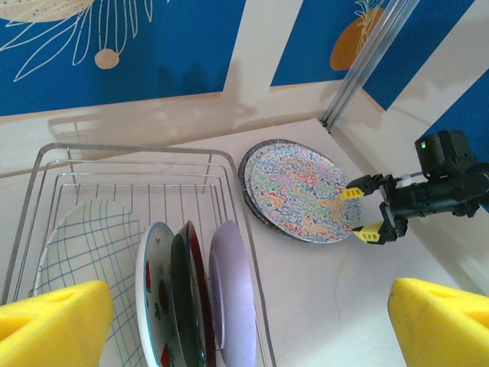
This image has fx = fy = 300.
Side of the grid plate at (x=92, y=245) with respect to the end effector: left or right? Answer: left
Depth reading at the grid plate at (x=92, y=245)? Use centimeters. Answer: 33.0
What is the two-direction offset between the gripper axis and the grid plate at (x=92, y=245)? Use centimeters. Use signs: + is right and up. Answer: [-17.2, -13.3]
